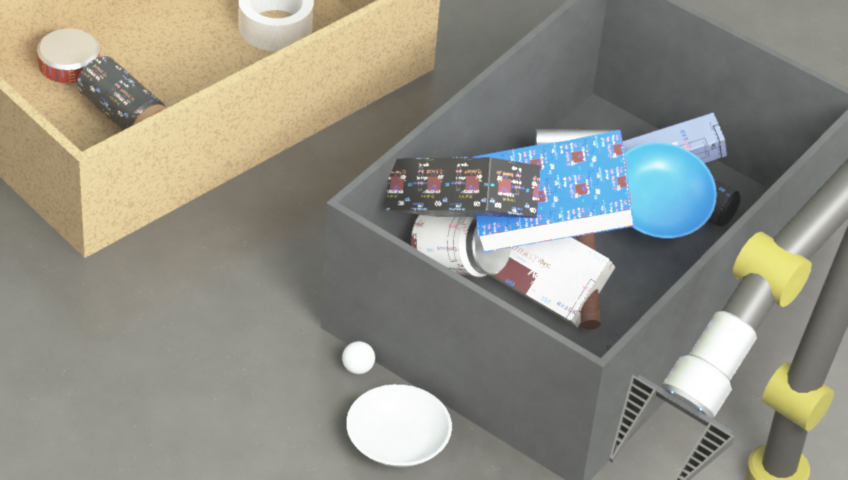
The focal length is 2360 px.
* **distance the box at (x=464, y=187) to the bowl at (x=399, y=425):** 30 cm.
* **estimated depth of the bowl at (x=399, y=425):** 285 cm.
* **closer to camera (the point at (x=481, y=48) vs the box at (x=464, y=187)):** The box at (x=464, y=187).
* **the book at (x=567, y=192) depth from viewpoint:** 287 cm.
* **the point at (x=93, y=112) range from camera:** 321 cm.
